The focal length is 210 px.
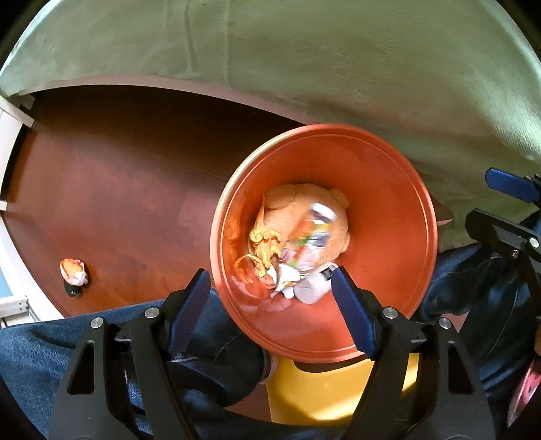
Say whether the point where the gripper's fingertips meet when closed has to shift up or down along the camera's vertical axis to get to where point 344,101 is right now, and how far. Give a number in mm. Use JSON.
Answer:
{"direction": "up", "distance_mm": 145}

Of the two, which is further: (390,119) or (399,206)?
(399,206)

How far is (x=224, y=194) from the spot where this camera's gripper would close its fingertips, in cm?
7.8

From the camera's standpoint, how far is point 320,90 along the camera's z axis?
162mm

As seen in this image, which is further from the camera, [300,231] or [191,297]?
[300,231]

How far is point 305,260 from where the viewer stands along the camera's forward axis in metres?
0.298

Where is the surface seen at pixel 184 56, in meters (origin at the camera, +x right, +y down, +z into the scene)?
(-0.095, -0.178, 0.159)

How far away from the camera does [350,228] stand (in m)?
0.356

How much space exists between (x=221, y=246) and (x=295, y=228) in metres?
0.154

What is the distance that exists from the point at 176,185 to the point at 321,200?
326mm

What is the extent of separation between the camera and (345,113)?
18.1 centimetres

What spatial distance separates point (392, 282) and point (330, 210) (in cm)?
14.6

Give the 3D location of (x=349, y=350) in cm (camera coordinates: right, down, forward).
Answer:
(8.2, 13.8, 17.8)

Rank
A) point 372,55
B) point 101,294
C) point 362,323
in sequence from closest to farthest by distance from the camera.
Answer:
point 362,323 → point 372,55 → point 101,294

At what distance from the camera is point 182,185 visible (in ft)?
1.456

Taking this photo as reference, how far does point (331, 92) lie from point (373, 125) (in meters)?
0.058

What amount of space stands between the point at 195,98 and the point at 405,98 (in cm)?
50.7

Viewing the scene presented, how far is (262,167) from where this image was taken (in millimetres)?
201

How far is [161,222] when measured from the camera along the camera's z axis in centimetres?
43.6

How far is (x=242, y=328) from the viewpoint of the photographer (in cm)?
16.9

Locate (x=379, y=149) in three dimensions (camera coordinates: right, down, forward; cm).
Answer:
(11.7, -7.7, 19.7)

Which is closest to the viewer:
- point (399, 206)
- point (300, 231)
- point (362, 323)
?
point (362, 323)

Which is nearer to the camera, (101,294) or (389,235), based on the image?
(389,235)

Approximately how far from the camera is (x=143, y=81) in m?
0.221

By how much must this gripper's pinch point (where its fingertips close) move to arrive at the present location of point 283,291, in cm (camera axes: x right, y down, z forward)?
(1.9, 7.6, 17.9)

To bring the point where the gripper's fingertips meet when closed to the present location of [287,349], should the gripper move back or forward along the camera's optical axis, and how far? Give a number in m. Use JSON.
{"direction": "forward", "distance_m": 0.048}

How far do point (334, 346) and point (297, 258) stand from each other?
13.9 cm
